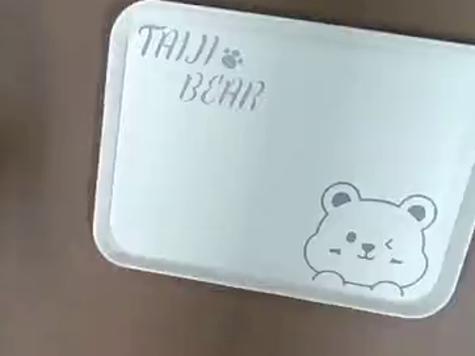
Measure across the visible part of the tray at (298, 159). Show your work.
Real span ~ 22.5 cm
Opposite edges: (281, 294), (320, 23)
Span in pixels = sqrt((320 - 281)**2 + (294 - 23)**2) = 274 px
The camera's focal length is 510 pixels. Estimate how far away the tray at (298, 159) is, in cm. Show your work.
Depth = focal length * real span / span in pixels = 510 * 22.5 / 274 = 41.9 cm
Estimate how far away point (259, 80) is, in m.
0.400
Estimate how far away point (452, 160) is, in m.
0.398
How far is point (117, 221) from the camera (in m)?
0.448
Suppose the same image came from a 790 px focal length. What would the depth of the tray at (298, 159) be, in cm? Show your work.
Depth = focal length * real span / span in pixels = 790 * 22.5 / 274 = 64.9 cm
